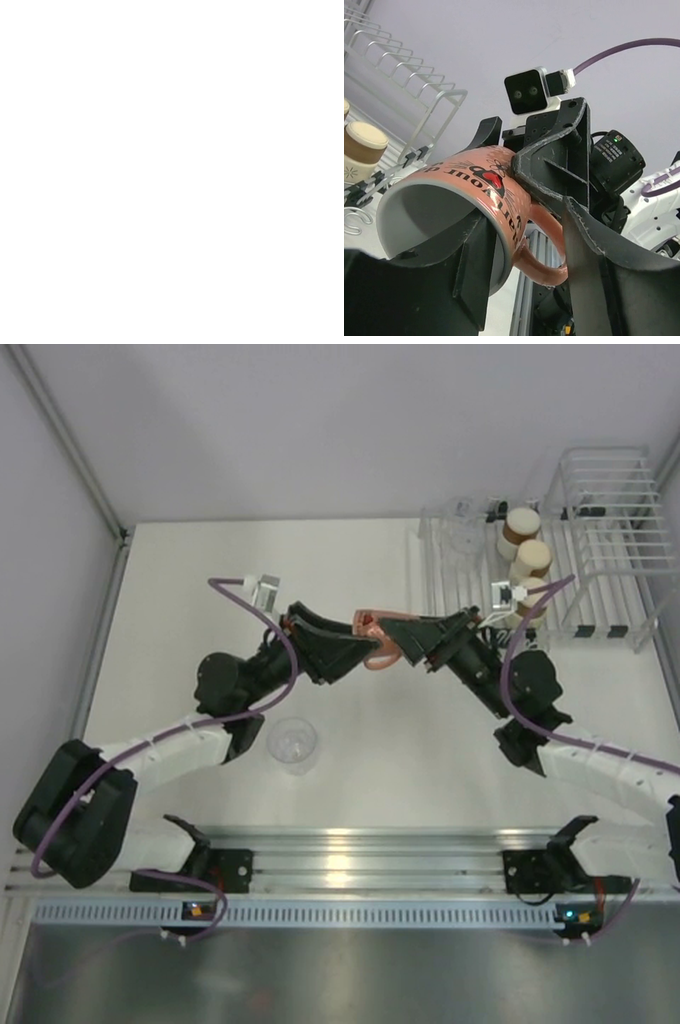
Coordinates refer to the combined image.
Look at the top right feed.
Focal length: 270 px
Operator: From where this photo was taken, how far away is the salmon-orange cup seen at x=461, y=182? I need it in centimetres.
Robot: 12.1
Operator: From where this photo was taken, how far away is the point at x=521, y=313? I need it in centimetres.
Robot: 52.5
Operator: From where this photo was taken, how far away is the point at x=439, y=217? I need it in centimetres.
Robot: 15.5
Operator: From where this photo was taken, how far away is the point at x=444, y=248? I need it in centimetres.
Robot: 8.0
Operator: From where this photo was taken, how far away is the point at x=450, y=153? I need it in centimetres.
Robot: 79.4
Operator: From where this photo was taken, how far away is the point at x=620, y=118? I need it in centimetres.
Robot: 70.5
